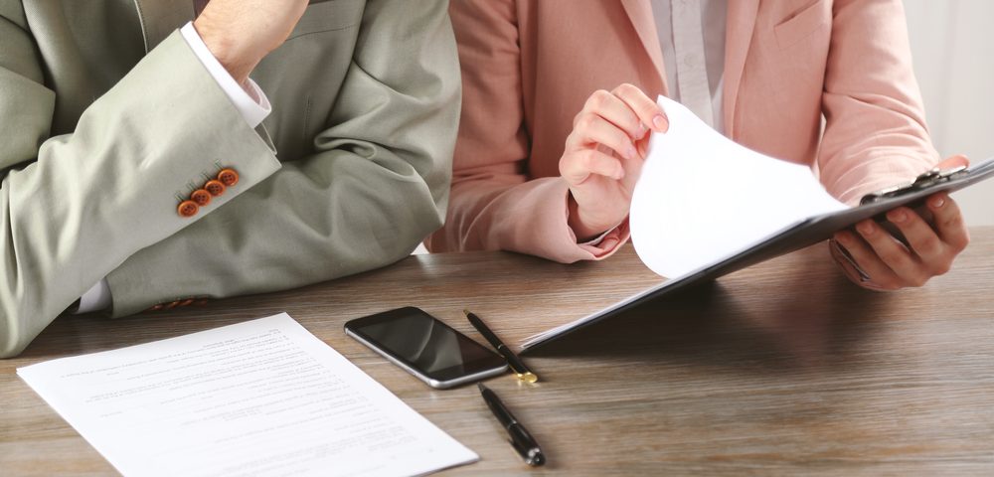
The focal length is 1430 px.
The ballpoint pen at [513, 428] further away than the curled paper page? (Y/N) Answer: N
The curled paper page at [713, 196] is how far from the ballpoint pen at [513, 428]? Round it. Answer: 1 foot
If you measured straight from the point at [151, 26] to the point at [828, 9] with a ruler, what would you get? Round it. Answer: 3 feet
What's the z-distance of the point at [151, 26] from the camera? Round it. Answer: 4 feet
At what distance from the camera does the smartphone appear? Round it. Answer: 4 feet
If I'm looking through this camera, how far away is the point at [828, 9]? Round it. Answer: 6 feet
